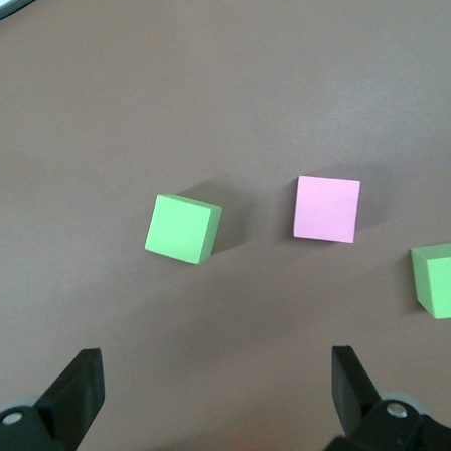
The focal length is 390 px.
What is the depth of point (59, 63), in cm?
47.3
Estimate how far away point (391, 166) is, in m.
0.43
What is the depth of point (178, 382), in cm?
48.5
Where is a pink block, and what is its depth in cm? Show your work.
Position in the image: (327, 201)
Edge pixels: (296, 206), (356, 212)
Apparent size = sqrt((356 - 296)^2 + (212 - 206)^2) = 60 px
True size: about 5.8 cm
Depth = focal length * true size / apparent size = 390 * 5.8 / 60 = 37.7 cm
